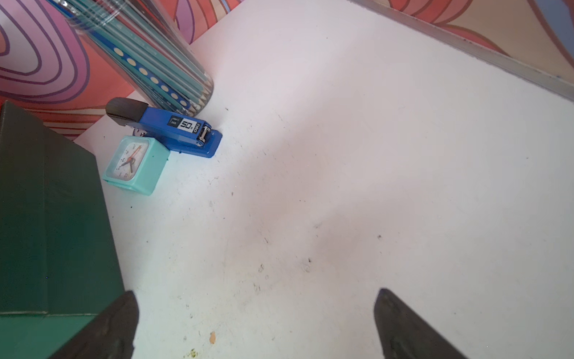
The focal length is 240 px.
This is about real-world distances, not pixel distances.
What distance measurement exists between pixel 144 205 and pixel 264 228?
0.155m

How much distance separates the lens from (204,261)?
225mm

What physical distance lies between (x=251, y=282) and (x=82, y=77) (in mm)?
421

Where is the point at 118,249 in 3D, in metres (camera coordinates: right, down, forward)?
(-0.190, 0.073, 0.257)

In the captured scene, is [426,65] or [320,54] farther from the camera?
[320,54]

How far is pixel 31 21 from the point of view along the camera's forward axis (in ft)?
0.945

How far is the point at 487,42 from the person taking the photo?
10.11 inches

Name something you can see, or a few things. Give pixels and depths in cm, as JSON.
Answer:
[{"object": "clock", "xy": [134, 165], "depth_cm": 26.6}]

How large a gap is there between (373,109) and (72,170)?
349 mm

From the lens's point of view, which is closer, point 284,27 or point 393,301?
point 393,301

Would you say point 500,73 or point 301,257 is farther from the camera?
point 500,73

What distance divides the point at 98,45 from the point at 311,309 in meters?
0.296

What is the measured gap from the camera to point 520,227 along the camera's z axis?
0.590ft

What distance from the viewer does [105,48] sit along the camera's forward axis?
218 mm

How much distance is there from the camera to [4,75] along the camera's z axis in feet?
1.005

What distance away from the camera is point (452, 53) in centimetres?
24.9

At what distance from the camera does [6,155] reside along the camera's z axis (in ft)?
0.633

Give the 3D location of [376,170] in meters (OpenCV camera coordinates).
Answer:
(0.074, -0.008, 0.219)
